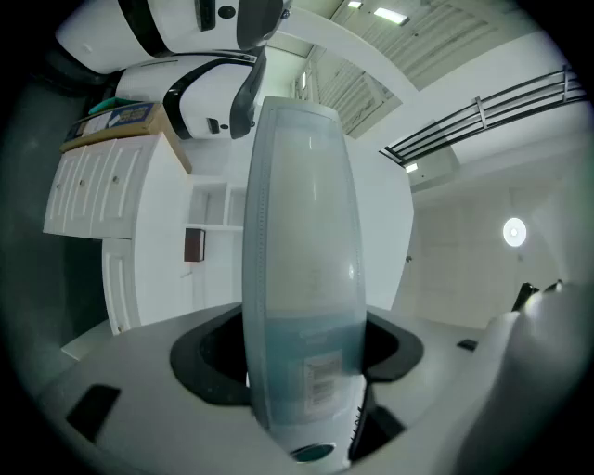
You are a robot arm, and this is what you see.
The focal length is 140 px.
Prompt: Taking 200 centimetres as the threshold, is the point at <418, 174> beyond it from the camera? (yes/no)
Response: Yes

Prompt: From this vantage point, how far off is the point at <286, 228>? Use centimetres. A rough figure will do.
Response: 8 centimetres

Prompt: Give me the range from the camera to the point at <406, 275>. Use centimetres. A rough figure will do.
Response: 380 centimetres

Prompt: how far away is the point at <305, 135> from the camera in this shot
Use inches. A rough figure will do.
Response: 4 inches

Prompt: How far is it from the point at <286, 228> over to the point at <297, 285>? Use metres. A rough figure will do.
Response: 0.03 metres

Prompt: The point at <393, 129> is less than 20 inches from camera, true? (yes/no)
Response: No

